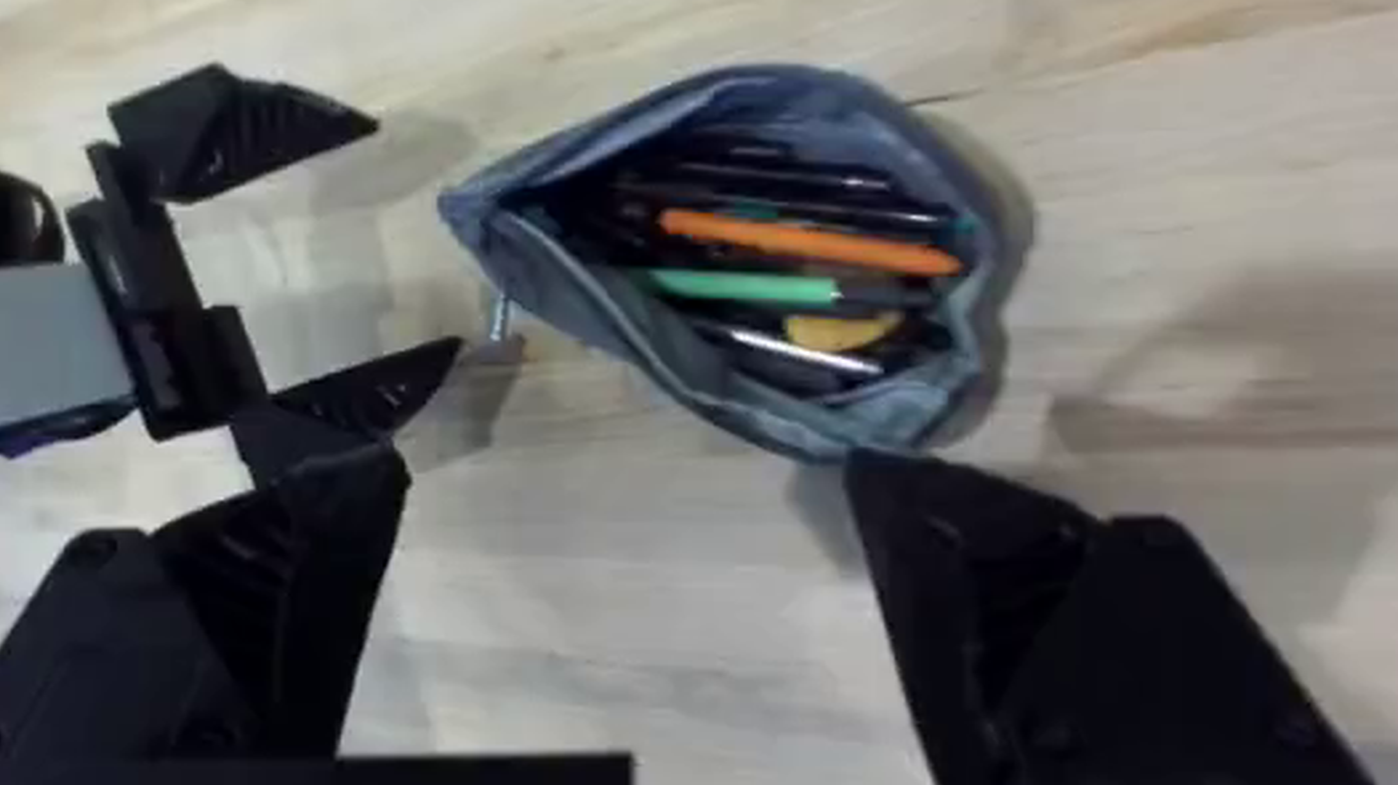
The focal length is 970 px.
Question: 15 centimetres of clearance, enough for the bag?
Answer: Yes.

Question: Find the real distance, not the image one, between the orange pen at <786, 240> and the green pen at <728, 286>.
Answer: 2.7 centimetres.

Question: How long is the bag from one end to the other?
Answer: 16.3 centimetres.

